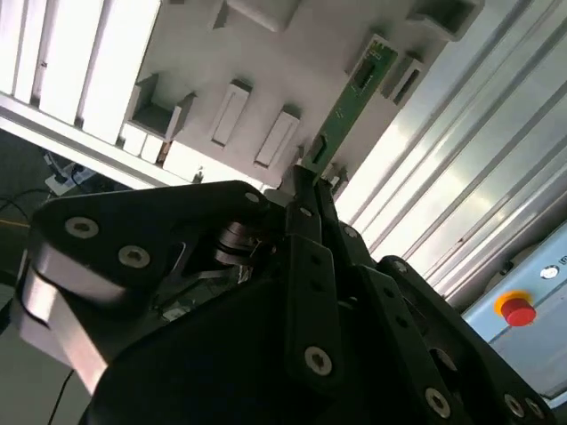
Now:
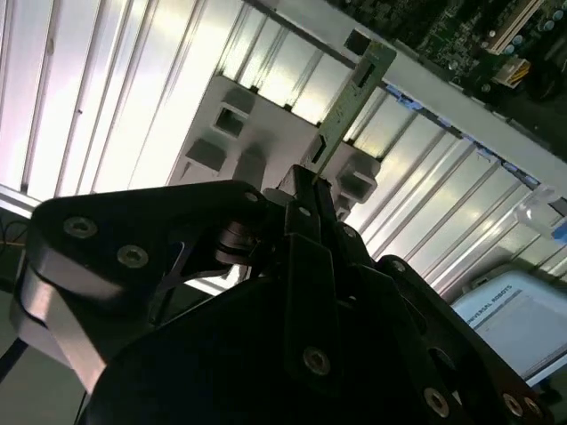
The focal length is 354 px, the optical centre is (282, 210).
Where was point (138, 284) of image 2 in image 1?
on the gripper
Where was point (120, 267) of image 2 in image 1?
on the gripper
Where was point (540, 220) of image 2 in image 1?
out of view
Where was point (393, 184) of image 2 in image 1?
[489, 38]
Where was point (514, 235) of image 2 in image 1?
out of view
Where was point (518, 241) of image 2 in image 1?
out of view
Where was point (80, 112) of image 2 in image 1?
out of view
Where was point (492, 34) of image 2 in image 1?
out of view
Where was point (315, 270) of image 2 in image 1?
on the gripper
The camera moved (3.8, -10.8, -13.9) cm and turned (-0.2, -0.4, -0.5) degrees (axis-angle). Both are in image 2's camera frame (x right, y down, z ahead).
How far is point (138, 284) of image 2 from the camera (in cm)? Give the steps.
Same point in image 1: it moves with the camera, so can't triangulate
Estimated depth ≈ 6.7 cm
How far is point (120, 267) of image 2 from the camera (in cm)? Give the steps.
Same point in image 1: it moves with the camera, so can't triangulate
Estimated depth ≈ 6.8 cm
